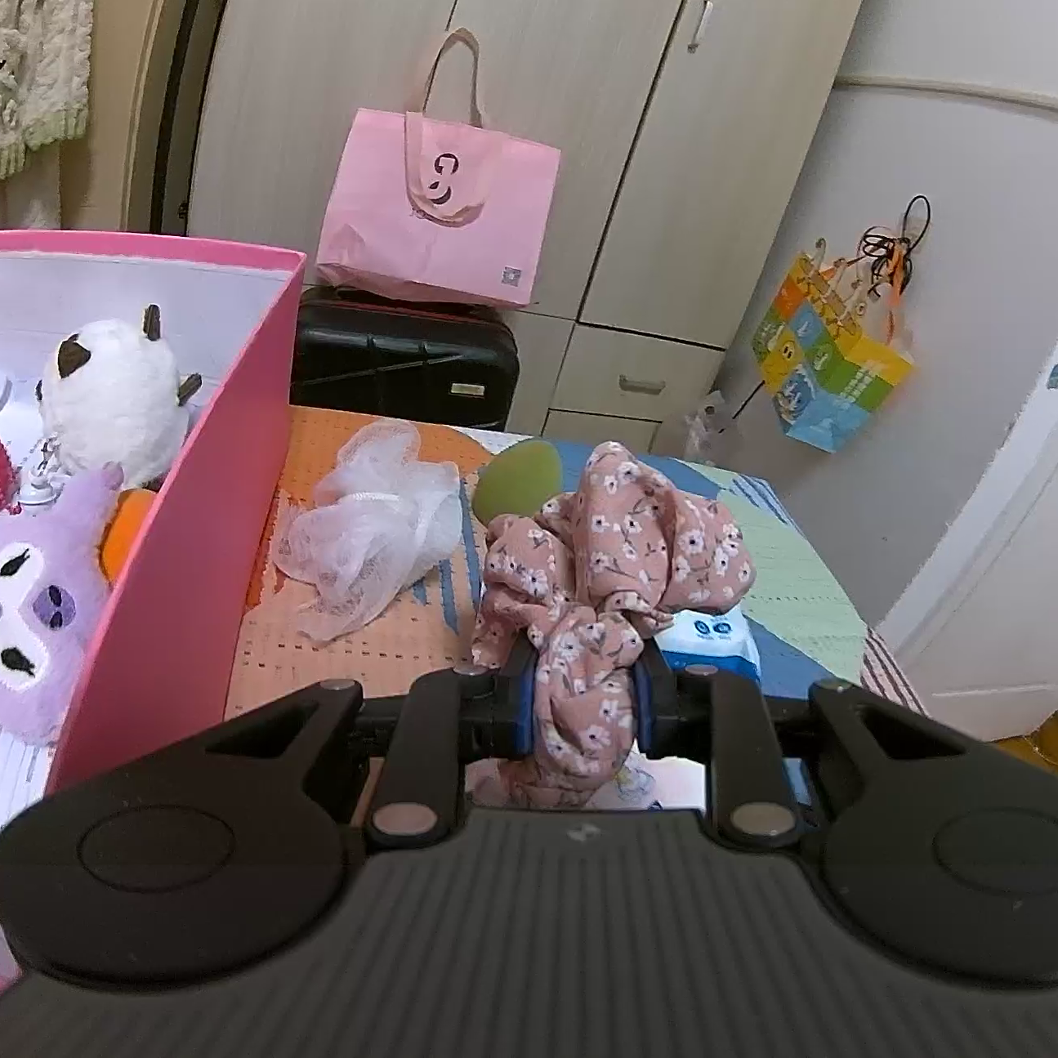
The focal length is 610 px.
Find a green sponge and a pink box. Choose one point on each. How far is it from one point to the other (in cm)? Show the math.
Green sponge: pixel (520, 477), depth ≈ 29.5 cm
Pink box: pixel (116, 709), depth ≈ 7.9 cm
Offset in the image plane ≈ 7.1 cm
Depth offset = 29.5 - 7.9 = 21.6 cm
Distance = √(offset in the image plane² + depth offset²) = √(7.1² + 21.6²) = 22.7 cm
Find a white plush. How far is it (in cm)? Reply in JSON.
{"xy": [116, 410], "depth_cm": 19.8}
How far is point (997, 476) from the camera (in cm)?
64.2
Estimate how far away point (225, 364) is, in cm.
25.2
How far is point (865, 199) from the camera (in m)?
0.868
